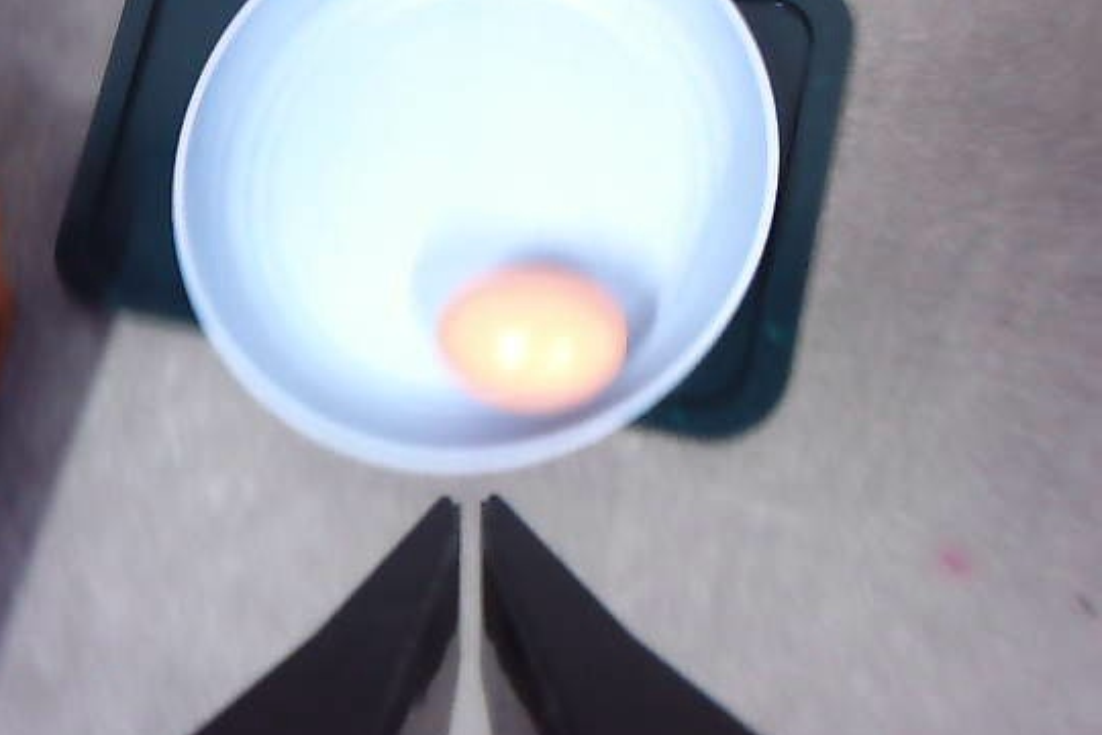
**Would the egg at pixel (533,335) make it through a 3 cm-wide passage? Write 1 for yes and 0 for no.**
0

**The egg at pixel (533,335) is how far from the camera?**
10.7 in

